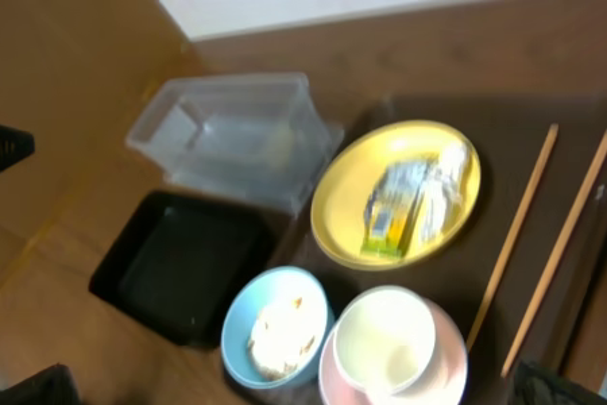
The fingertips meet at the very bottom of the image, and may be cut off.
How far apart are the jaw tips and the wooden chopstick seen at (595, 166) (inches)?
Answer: 15.9 in
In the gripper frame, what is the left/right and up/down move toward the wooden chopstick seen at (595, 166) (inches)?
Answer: right by 10.5 in, down by 1.0 in
